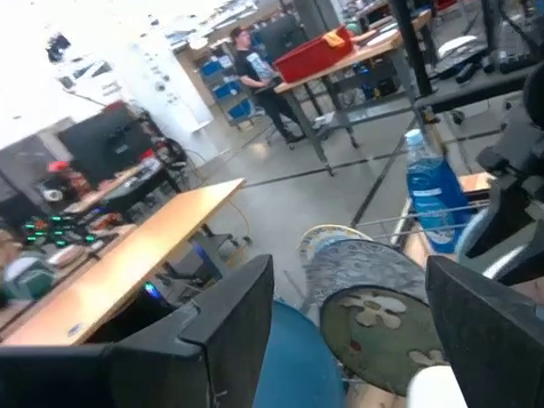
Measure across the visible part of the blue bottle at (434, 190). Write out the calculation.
Actual size ≈ 10.1 cm
Endpoints: (410, 201), (458, 180)
Size in the image = √((458 − 410)² + (201 − 180)²) = 52 px
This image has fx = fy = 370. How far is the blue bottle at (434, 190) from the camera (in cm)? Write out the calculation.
Depth = focal length × actual size / size in the image = 370 × 10.1 / 52 = 71.9 cm
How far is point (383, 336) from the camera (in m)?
0.510
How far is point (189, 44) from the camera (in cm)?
497.9
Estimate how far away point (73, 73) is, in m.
4.039
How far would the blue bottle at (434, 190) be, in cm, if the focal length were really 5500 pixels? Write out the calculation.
Depth = focal length × actual size / size in the image = 5500 × 10.1 / 52 = 1068.3 cm
